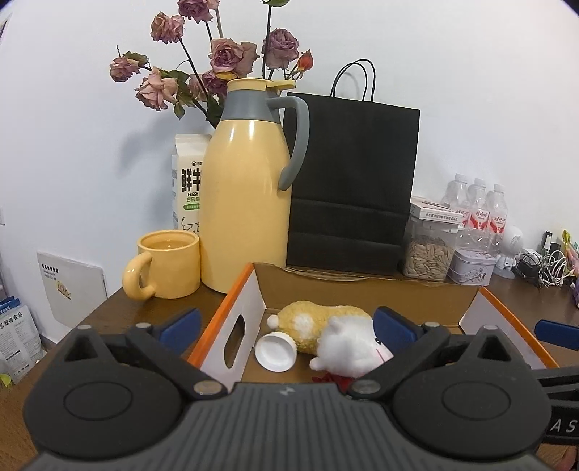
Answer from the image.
Need to know the nearer one: the seed jar at (429, 250) or the yellow mug at (167, 265). Answer in a sentence.
Answer:
Comparing how far the seed jar at (429, 250) and the yellow mug at (167, 265) are from the camera, the nearer is the yellow mug.
distance from camera to the yellow thermos jug at (246, 188)? Answer in a sentence.
Answer:
From where the picture was taken, the yellow thermos jug at (246, 188) is about 345 millimeters away.
Q: distance between the spot at (394, 218) and the seed jar at (429, 250)? Answer in a sentence.
Answer:
A string stretched from the spot at (394, 218) to the seed jar at (429, 250) would measure 96 millimeters.
So which is further, the tin at (472, 266) or the spot at (265, 86)? Answer in a sentence.
Answer:
Measured from the camera, the farther of the tin at (472, 266) and the spot at (265, 86) is the tin at (472, 266).
Which is the far one, the spot at (316, 57) or the open cardboard box at (362, 290)? Answer in a sentence.
Answer:
Of the pair the spot at (316, 57) and the open cardboard box at (362, 290), the one farther out is the spot at (316, 57).
